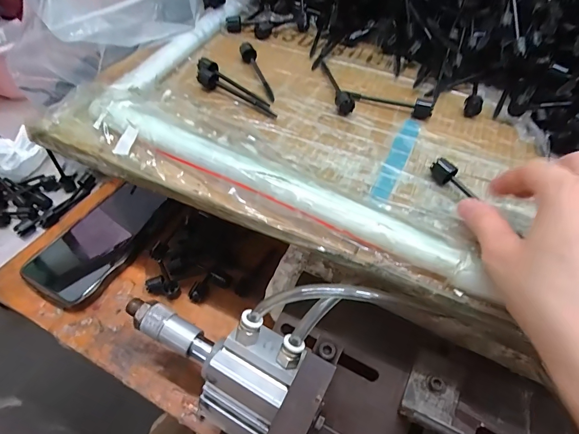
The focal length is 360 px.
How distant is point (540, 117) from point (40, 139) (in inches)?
16.89

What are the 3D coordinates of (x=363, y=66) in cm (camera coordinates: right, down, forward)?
(7.8, -15.9, 37.9)

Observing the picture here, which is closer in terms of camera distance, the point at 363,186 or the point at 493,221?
the point at 493,221

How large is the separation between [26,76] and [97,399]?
3.712ft

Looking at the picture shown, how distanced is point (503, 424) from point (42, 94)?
55.4 centimetres

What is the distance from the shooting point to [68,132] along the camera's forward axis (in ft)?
0.960

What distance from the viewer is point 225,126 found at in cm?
30.2

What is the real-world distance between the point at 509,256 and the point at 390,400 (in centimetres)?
14.7

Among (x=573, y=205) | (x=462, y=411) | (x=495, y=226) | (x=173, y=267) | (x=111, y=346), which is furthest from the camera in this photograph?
(x=173, y=267)

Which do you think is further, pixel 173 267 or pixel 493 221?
pixel 173 267

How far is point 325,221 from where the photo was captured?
0.235 meters

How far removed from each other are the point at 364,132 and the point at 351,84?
0.073 metres

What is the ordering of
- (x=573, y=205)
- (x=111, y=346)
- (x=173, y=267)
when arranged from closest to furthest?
(x=573, y=205) → (x=111, y=346) → (x=173, y=267)

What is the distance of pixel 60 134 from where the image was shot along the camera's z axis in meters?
0.294

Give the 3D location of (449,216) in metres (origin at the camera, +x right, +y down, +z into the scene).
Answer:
(0.113, -0.001, 0.254)

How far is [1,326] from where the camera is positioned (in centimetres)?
104.3

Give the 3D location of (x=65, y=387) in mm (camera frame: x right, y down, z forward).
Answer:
(-696, 532, 1120)

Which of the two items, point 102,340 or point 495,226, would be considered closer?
point 495,226

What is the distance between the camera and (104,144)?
0.283 metres

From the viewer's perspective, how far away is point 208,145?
0.883ft

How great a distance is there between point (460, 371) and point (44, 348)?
3.993 ft

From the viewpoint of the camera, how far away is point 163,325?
261 mm

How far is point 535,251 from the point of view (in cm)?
17.0
